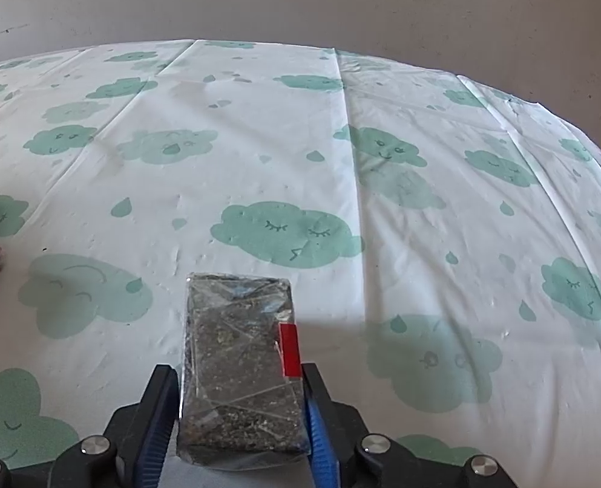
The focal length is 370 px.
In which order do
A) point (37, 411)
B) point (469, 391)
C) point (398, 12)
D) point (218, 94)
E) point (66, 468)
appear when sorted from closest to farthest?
point (66, 468) < point (37, 411) < point (469, 391) < point (218, 94) < point (398, 12)

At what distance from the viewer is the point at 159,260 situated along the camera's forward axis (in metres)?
0.16

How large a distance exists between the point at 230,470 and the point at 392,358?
0.247ft

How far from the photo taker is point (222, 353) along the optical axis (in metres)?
0.10

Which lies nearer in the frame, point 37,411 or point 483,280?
point 37,411

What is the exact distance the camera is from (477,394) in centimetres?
13.2

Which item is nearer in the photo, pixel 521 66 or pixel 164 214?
pixel 164 214

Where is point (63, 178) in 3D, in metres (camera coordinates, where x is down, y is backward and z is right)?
(-0.045, -0.198, -0.147)

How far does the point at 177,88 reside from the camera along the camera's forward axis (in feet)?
0.99

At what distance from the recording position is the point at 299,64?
1.230 ft

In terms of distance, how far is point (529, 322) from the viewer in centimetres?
16.2

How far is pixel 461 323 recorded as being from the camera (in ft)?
0.51

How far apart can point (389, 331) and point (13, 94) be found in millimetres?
441

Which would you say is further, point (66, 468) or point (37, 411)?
point (37, 411)

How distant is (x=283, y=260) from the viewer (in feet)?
0.56

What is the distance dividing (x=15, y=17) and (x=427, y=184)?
151.8 centimetres

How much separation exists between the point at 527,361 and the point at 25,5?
1581 mm

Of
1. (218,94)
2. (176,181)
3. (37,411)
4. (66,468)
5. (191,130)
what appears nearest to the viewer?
(66,468)

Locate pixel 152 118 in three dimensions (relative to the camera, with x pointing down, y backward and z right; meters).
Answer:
(-0.098, -0.257, -0.109)

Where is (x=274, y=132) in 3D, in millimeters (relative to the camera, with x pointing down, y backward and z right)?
(-78, -253, -16)

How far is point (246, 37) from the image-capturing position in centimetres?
99.1

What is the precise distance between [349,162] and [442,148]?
92 millimetres

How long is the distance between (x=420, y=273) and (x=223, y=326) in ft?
0.34
